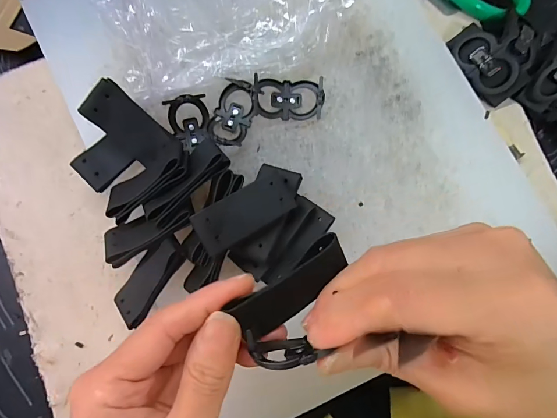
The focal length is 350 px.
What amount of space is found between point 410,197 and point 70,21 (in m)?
0.268

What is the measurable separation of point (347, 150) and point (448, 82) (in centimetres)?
8.3

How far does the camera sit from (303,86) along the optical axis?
24.0 centimetres

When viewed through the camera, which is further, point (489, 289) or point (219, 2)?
point (219, 2)

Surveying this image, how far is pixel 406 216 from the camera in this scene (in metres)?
0.236

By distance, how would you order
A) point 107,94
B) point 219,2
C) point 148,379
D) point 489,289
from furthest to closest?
point 219,2, point 107,94, point 148,379, point 489,289

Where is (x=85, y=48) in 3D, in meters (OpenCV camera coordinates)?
(-0.139, -0.116, 0.239)

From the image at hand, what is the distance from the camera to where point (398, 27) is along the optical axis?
25.0cm

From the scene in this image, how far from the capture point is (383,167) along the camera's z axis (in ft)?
0.790

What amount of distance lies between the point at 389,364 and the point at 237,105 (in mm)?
180

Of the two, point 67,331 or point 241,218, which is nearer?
point 241,218

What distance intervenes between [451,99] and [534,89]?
6.6cm

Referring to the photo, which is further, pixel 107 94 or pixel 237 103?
pixel 237 103

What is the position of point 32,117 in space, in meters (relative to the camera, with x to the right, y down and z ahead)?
(-0.192, -0.071, 0.254)

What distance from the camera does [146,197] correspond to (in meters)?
0.205

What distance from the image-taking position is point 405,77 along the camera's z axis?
0.248 metres

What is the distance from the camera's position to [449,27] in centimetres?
27.4

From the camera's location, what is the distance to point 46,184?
0.249 m

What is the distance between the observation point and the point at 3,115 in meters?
0.253

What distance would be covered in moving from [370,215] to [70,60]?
24.0 centimetres

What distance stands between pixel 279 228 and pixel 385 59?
0.141 metres

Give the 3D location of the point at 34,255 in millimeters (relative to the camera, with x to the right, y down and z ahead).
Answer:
(-184, 35, 246)

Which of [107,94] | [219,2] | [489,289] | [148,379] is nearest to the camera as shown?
[489,289]
